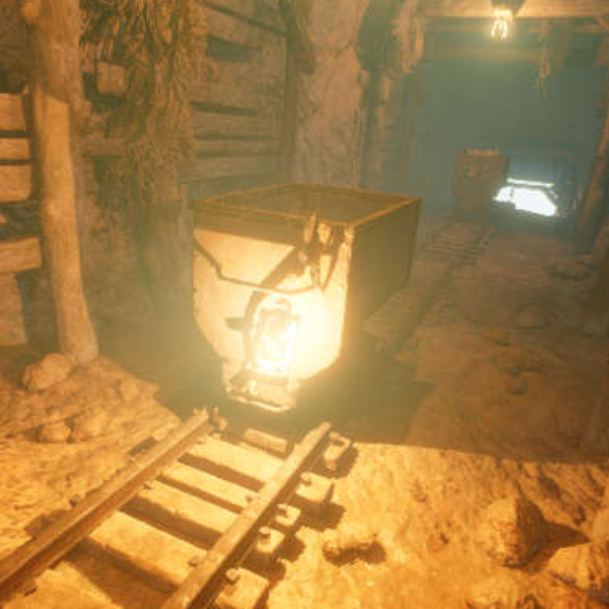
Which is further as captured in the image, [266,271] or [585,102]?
[585,102]

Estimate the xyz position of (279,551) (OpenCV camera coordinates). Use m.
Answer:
(-0.12, 1.21, 2.53)

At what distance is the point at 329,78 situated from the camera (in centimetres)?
909

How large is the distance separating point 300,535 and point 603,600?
145cm

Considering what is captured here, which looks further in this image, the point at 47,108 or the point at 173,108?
the point at 173,108

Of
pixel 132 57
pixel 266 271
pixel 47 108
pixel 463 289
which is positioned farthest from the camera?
pixel 463 289

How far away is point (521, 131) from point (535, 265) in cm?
1313

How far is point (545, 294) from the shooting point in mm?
6859

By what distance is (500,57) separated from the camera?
11.2 meters

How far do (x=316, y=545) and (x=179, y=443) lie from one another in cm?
100

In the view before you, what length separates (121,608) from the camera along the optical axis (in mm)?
2245

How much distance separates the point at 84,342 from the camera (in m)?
4.32

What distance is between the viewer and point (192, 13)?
4.44m

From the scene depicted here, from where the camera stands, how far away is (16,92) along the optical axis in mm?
3961

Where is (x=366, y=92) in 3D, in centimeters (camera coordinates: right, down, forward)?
(124, -421, 1019)

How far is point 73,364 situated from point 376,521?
2743 millimetres

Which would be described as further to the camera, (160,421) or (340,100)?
(340,100)

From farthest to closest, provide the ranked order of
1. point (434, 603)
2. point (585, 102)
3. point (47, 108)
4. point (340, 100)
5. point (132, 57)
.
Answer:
point (585, 102), point (340, 100), point (132, 57), point (47, 108), point (434, 603)

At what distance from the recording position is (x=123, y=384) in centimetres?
399

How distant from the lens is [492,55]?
11.2 metres

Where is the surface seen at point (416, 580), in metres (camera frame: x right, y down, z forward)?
(0.55, 1.36, 2.55)

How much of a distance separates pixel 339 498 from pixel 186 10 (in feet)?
13.2

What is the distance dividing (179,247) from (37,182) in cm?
180
